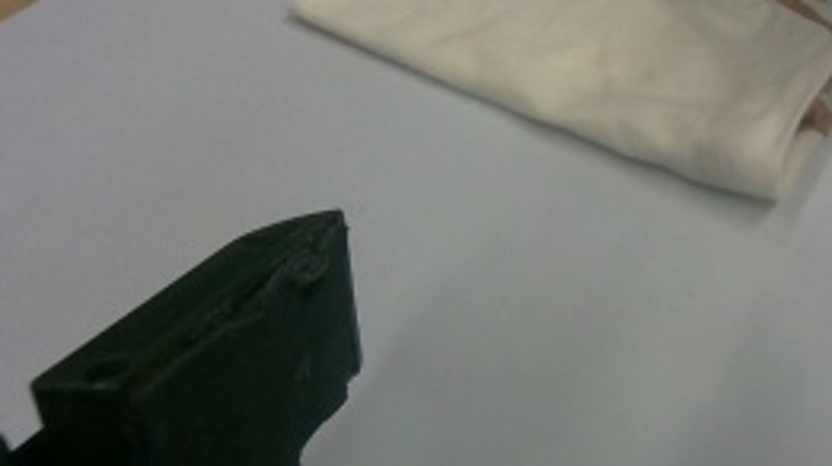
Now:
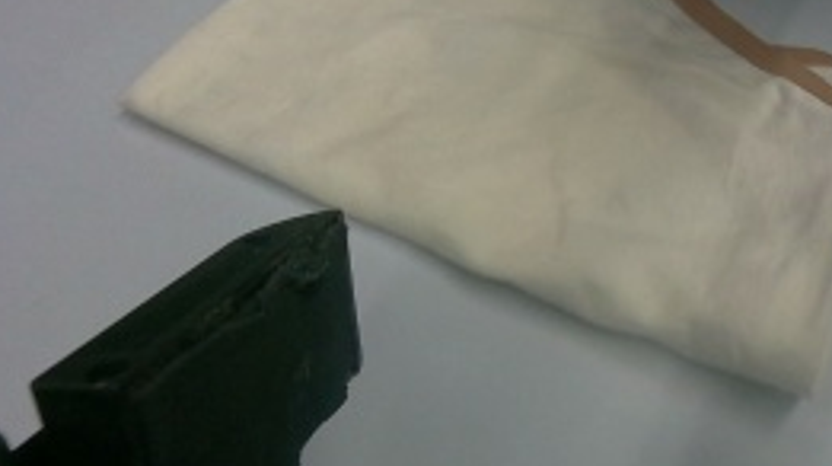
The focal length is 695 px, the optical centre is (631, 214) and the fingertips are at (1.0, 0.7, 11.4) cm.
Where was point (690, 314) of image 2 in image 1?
[693, 140]
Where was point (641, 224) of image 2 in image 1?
[662, 92]
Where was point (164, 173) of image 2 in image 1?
[317, 58]
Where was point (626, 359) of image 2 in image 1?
[647, 180]
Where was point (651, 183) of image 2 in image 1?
[672, 67]
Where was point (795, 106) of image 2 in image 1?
[781, 20]
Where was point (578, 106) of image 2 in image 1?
[621, 18]
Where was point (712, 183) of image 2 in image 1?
[716, 67]
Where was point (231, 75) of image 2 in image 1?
out of view
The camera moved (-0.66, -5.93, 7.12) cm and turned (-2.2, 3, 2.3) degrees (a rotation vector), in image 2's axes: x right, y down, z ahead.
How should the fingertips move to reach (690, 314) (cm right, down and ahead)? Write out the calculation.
Same point in image 1: (693, 140)
Lens distortion: small
Without the rotation = (693, 140) rotated by (2.2, -3, -2.3) degrees = (653, 111)
Shift in y = 111 − 314 = -203 px
Pixels from centre = 111 − 214 = -103 px
Depth = (focal length × move down − pixels from centre × move ahead) / shift = (695 × (-5.93) − (-103) × 7.12) / (-203) = (-4121.35 − (-733.36)) / (-203) = -3387.99 / (-203) = 16.7 cm
Right of the camera = (x − centre x) × depth / focal length = (690 − 631) × 16.7 / 695 = 1.4 cm
Down from the camera = (y − centre y) × depth / focal length = (314 − 214) × 16.7 / 695 = 2.4 cm
Offset = (right, down, depth) − fingertips = (1.4, 2.4, 16.7) − (1.0, 0.7, 11.4) = (0.4, 1.7, 5.3) cm
Between the fingers? no
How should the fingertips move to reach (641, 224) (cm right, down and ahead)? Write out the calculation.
Same point in image 1: (662, 92)
Lens distortion: small
Without the rotation = (662, 92) rotated by (2.2, -3, -2.3) degrees = (620, 64)
Shift in y = 64 − 224 = -160 px
Pixels from centre = 64 − 214 = -150 px
Depth = (focal length × move down − pixels from centre × move ahead) / shift = (695 × (-5.93) − (-150) × 7.12) / (-160) = (-4121.35 − (-1068)) / (-160) = -3053.35 / (-160) = 19.1 cm
Right of the camera = (x − centre x) × depth / focal length = (641 − 631) × 19.1 / 695 = 0.3 cm
Down from the camera = (y − centre y) × depth / focal length = (224 − 214) × 19.1 / 695 = 0.3 cm
Offset = (right, down, depth) − fingertips = (0.3, 0.3, 19.1) − (1.0, 0.7, 11.4) = (-0.7, -0.4, 7.7) cm
Between the fingers? no
